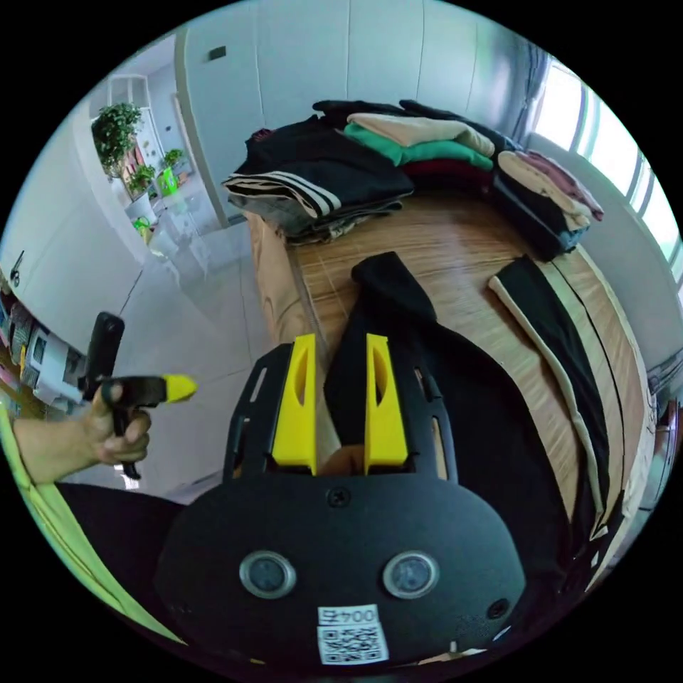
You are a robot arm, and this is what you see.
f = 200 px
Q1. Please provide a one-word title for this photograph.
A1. Laundry

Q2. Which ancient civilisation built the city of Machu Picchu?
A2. Machu Picchu was built by the Inca civilisation.

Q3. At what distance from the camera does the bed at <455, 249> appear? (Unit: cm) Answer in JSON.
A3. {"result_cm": 35.7}

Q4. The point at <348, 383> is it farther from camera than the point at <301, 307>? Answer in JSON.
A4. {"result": false}

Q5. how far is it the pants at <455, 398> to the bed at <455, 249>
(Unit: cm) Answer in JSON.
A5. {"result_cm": 31.8}

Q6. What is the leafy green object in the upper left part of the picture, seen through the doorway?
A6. It is a potted plant.

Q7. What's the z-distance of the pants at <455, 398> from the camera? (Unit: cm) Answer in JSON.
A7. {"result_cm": 22.0}

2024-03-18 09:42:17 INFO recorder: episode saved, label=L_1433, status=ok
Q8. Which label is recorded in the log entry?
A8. L_1433

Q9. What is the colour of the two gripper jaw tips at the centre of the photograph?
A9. The two gripper jaw tips are yellow.

